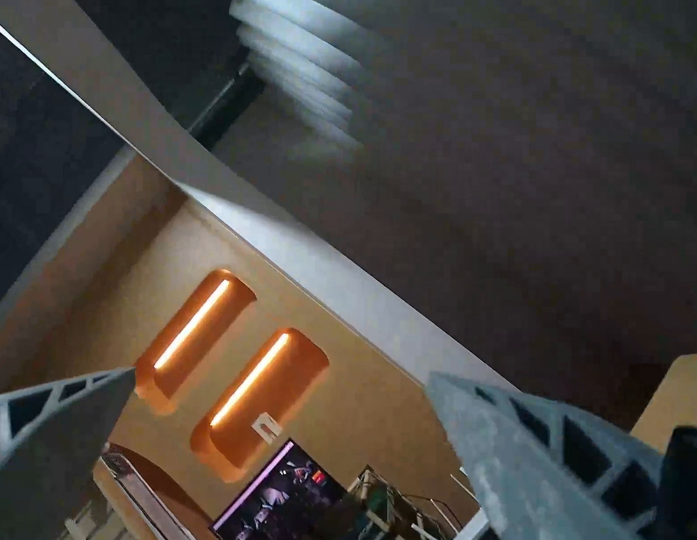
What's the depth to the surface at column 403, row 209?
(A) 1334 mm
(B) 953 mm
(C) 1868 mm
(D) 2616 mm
D
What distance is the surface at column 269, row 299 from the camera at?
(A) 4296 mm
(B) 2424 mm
B
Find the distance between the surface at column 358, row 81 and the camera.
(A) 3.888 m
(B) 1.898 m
B
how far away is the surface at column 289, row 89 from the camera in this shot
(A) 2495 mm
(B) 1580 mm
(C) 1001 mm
A
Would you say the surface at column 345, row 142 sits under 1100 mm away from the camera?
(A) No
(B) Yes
A
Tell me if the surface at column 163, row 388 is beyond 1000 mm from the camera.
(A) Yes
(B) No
A
